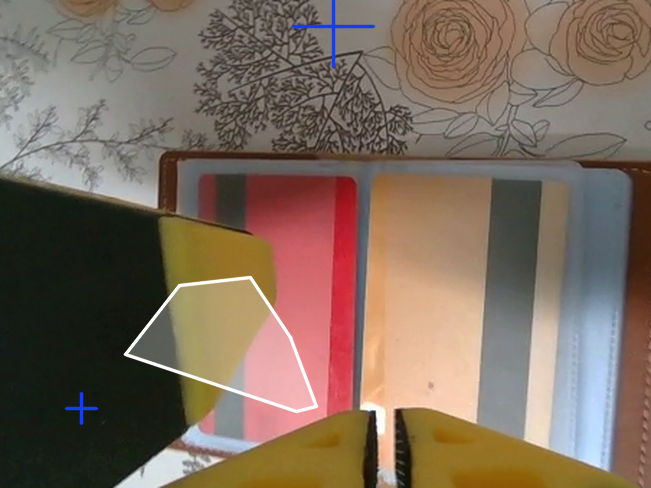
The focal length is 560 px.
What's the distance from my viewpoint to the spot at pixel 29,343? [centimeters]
8 cm
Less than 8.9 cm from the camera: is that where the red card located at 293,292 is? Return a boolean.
false
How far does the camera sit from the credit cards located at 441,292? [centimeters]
15 cm
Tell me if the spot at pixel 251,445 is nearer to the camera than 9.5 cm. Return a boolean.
false
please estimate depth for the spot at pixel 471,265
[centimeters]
15 cm
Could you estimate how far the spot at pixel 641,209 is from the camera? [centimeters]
13 cm
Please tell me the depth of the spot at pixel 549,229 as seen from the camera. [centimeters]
14 cm
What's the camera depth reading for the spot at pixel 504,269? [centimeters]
15 cm
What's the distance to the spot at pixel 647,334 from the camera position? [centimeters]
14 cm
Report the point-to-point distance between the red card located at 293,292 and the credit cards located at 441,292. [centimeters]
5 cm
